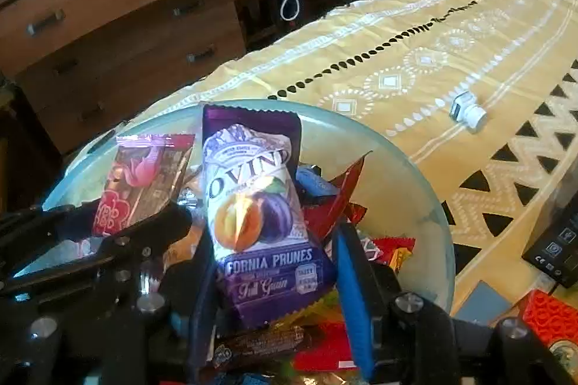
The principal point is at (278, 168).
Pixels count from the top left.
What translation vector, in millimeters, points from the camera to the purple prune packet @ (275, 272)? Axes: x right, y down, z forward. (1, 35, 99)
